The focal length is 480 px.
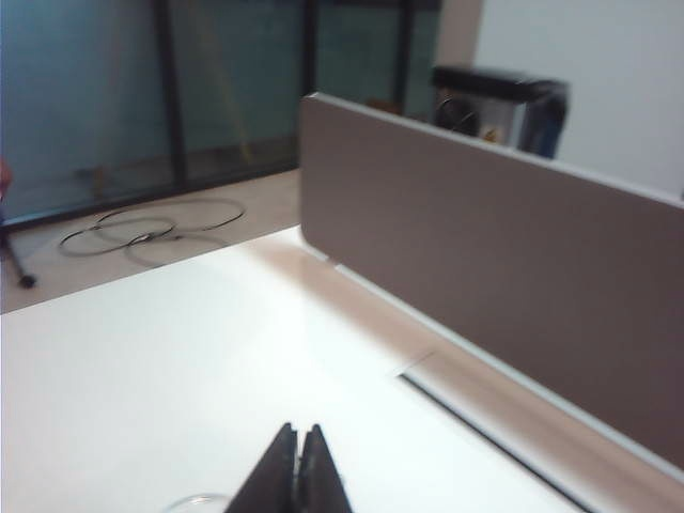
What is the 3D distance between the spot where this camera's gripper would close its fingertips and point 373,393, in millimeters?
641

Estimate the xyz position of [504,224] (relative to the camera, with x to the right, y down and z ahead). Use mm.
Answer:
(219, -42, 679)

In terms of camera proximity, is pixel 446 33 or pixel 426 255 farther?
pixel 446 33

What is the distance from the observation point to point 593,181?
57.6 centimetres

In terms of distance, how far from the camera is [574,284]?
63.1 centimetres

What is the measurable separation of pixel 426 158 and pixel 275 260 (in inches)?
17.15

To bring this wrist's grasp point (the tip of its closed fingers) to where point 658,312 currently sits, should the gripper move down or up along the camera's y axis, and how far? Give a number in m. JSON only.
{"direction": "down", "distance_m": 0.029}

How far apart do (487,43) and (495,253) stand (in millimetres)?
1560

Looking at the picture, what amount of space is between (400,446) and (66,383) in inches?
18.75

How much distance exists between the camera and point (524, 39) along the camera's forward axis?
1.911m

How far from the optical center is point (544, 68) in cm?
191.5

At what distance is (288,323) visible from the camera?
2.789ft

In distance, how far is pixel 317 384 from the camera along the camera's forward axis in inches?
28.49

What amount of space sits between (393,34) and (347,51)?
21.13 inches

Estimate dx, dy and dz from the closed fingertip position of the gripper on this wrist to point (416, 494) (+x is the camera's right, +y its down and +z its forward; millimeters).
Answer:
(89, 244, 478)

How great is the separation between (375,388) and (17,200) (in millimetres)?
2762

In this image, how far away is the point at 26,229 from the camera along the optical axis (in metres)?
2.704

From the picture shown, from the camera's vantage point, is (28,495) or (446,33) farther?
(446,33)

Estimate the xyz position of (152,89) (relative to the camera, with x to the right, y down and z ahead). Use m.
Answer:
(-1.194, -1.011, 2.979)

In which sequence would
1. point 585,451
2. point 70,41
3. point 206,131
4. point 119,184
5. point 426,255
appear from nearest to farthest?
point 585,451 → point 426,255 → point 70,41 → point 119,184 → point 206,131

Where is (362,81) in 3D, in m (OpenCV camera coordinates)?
(0.125, -1.466, 4.122)

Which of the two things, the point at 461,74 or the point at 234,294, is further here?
the point at 461,74

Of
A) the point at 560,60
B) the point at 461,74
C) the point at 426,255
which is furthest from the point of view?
the point at 560,60

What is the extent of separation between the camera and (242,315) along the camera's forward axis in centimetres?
86.1

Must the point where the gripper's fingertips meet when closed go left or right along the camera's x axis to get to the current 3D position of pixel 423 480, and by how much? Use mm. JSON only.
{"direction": "right", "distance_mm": 100}

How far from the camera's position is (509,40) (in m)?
1.934

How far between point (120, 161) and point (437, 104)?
2.420 meters
